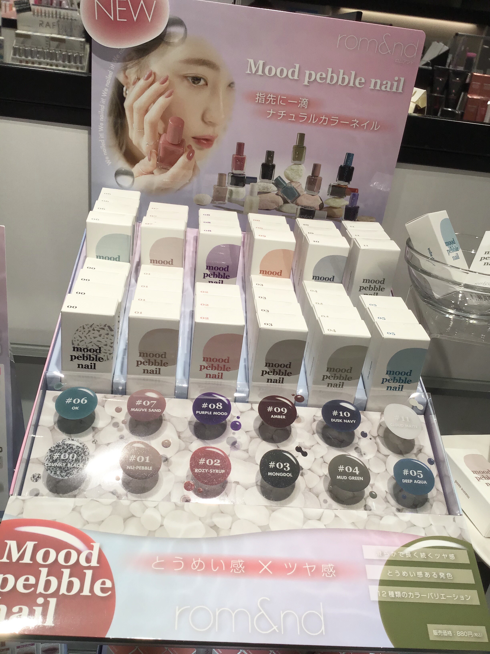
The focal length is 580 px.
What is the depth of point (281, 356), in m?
0.425
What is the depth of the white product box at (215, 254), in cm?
50.5
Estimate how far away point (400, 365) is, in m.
0.400
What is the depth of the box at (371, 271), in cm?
51.9
